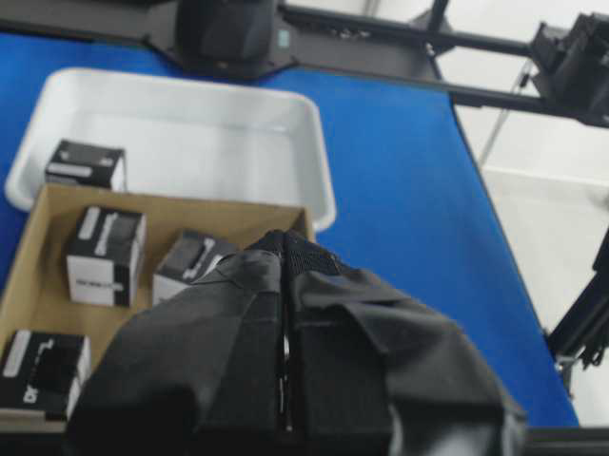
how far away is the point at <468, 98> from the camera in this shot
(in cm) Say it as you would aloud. eighty-one centimetres
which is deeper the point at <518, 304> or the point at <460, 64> the point at <460, 64>
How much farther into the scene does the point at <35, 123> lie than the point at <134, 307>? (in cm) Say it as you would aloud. seven centimetres
